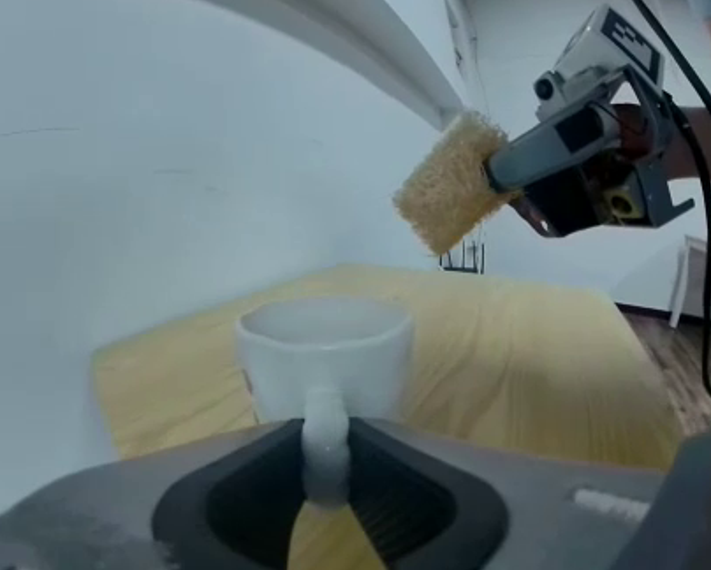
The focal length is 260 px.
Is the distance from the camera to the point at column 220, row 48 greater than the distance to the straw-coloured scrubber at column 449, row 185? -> yes
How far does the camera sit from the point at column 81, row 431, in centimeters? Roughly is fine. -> Estimated at 23 cm.
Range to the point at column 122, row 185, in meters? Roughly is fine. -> The camera is 0.27 m from the point at column 122, row 185.
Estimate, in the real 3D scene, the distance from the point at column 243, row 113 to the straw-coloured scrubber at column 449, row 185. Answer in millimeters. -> roughly 454 mm
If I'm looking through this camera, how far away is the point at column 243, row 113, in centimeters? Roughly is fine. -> Looks like 42 cm.
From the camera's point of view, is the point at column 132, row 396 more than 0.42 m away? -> no
